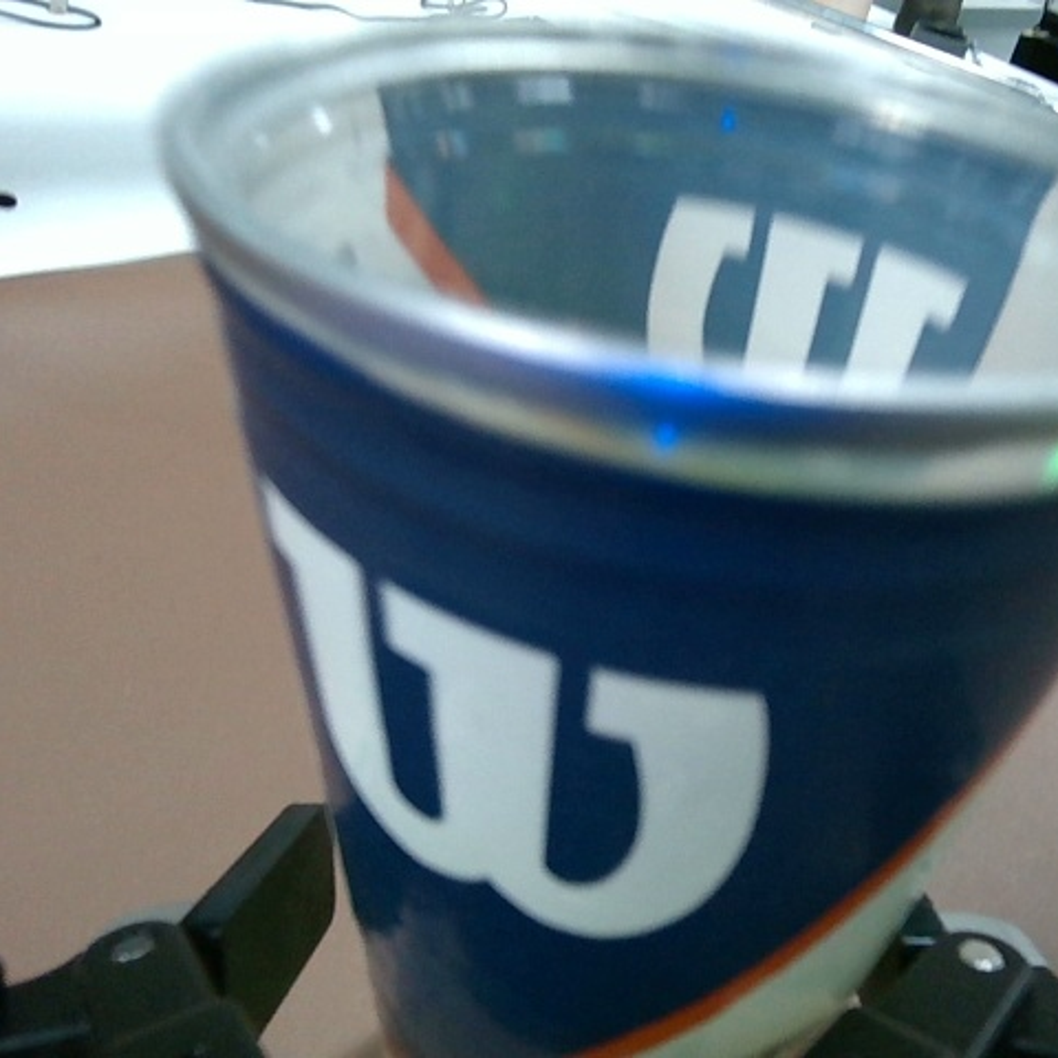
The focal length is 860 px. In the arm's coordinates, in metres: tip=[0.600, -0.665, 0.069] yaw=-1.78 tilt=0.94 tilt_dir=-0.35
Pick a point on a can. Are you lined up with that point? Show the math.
Can: at (655, 664)
Spot straight below the gripper: (585, 861)
Error right in the picture ≈ -0.002 m
Error up in the picture ≈ -0.022 m (as if seen from straight overhead; perspective puts the point's pixel above the landing spot)
Picture right, in the arm's axes = (cos(yaw), sin(yaw)) = (cos(-1.78), sin(-1.78)) = (-0.208, -0.978)
Picture up, in the arm's axes = (-sin(yaw), cos(yaw)) = (0.978, -0.208)
Move = error right × picture right + error up × picture up = -0.002 × (-0.208, -0.978) + (-0.022) × (0.978, -0.208) = (-0.021, 0.007) m
Target = tip + move = (0.600, -0.665) + (-0.021, 0.007) = (0.579, -0.658) m
Length of the move = √((-0.021)² + 0.007²) = 0.022 m
Lined up (within 0.02 m)? 0.022 ≥ 0.02, so no
